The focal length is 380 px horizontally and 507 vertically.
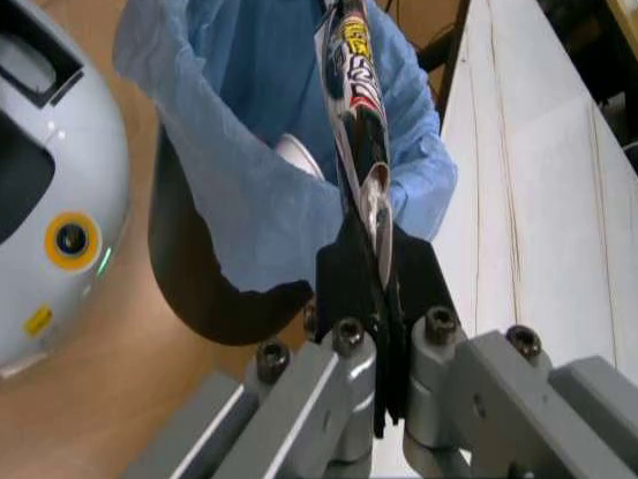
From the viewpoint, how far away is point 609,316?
636mm

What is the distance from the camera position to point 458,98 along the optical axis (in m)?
0.509

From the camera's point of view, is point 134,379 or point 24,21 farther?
point 134,379

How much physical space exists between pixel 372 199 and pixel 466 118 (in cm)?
44.2

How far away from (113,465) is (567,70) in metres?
1.179

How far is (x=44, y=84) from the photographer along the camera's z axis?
75.1cm

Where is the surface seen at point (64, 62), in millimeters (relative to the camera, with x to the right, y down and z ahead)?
(-515, -268, 752)

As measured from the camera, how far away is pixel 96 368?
842 millimetres

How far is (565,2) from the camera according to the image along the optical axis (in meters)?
1.654

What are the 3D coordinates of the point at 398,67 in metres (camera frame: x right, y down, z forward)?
(0.070, -0.112, 0.318)

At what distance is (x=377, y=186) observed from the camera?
128 millimetres

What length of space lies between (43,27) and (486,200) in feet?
2.760

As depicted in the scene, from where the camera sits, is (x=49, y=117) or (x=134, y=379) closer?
(x=49, y=117)

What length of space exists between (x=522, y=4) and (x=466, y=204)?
1.506 ft

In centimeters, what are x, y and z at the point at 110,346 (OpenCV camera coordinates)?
(-47.7, 18.4, 86.4)

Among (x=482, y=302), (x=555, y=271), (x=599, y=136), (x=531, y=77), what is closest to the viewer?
(x=482, y=302)

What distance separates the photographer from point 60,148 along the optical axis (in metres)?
0.667

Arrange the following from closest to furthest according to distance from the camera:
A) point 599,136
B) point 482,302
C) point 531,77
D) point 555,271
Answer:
point 482,302 < point 555,271 < point 531,77 < point 599,136

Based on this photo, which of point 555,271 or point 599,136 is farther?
point 599,136

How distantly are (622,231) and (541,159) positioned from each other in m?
0.316

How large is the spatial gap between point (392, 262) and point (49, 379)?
0.919m

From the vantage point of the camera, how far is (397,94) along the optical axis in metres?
0.318

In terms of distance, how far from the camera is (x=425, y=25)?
6.131ft
